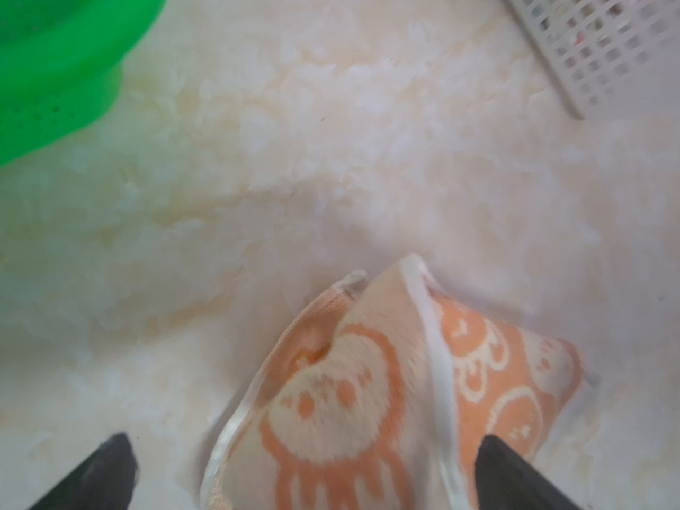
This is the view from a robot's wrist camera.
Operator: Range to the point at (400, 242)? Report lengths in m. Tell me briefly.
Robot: In this image, the depth of the point at (400, 242) is roughly 0.233m.
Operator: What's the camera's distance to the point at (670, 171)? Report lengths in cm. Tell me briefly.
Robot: The point at (670, 171) has a depth from the camera of 33.1cm.
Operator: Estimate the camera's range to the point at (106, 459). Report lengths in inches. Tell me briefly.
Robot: Relative to the camera, the point at (106, 459) sits at a depth of 3.1in.
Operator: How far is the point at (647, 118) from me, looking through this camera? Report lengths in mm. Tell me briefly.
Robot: Measured from the camera, the point at (647, 118) is 330mm away.
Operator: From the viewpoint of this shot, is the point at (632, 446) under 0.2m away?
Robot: no
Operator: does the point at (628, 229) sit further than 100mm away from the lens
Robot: yes
